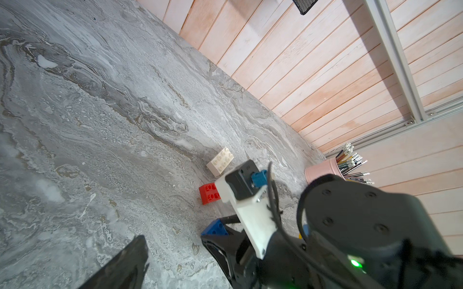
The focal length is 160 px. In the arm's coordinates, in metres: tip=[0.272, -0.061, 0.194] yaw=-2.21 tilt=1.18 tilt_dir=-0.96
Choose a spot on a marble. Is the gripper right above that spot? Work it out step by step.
Marble: pixel (121, 109)
Spot straight below the gripper: (143, 255)
Gap right in the image ≈ -0.090 m
Gap up in the image ≈ 0.193 m
Image right, in the arm's axes = (cos(yaw), sin(yaw)) = (cos(-2.21), sin(-2.21)) = (-0.597, -0.803)
Image up, in the arm's axes = (-sin(yaw), cos(yaw)) = (0.803, -0.597)
Move = gap right · image right + gap up · image up = -0.090 · (-0.597, -0.803) + 0.193 · (0.803, -0.597) = (0.209, -0.043) m
Goal = tip + move = (0.272, -0.061) + (0.209, -0.043) = (0.481, -0.104) m
Length of the move = √(0.209² + (-0.043)²) = 0.213 m
Lined up (within 0.02 m)? 0.213 ≥ 0.02, so no
